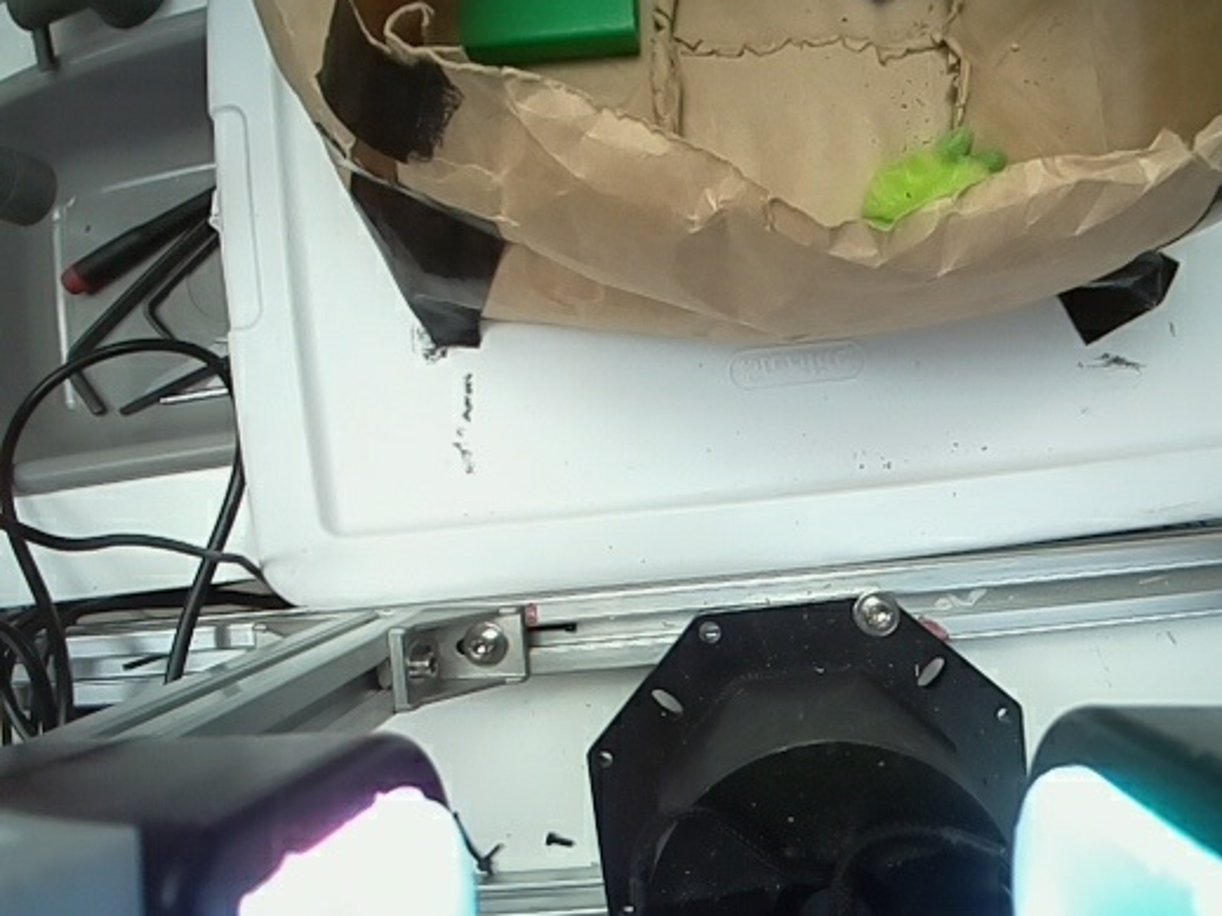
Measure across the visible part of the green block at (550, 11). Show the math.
Real span ≈ 5.9 cm
Opposite edges: (460, 20), (636, 3)
Span in the image = √((636 − 460)² + (20 − 3)²) = 177 px
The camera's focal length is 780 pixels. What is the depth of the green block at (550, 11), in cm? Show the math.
Depth = focal length × real span / span in the image = 780 × 5.9 / 177 = 26.0 cm
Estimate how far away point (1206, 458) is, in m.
0.270
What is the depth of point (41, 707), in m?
0.268
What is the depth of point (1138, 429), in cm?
27.3
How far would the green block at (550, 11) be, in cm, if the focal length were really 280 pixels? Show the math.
Depth = focal length × real span / span in the image = 280 × 5.9 / 177 = 9.3 cm
